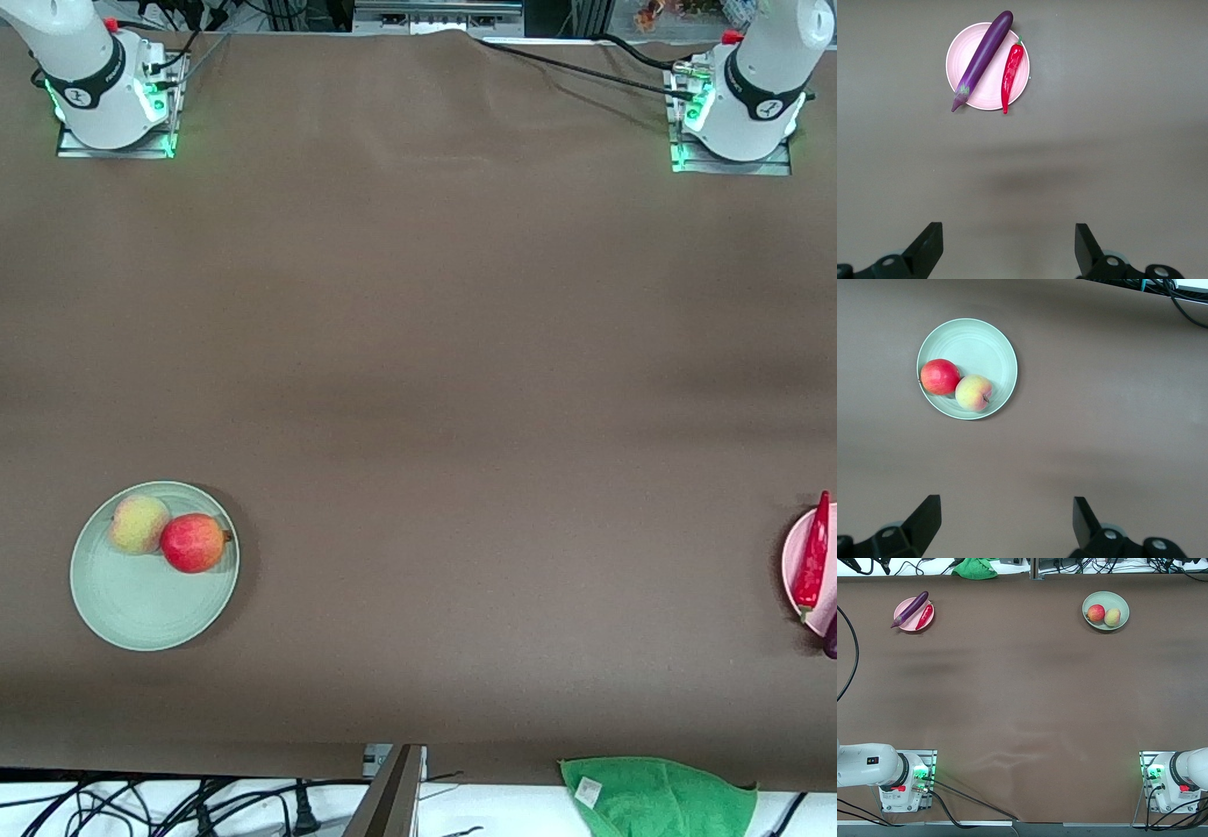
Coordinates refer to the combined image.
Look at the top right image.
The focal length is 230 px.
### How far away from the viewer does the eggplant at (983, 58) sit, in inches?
19.7 in

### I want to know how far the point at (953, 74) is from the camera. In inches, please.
21.2 in

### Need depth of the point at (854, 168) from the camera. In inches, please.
23.8 in

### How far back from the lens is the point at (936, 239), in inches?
5.4 in

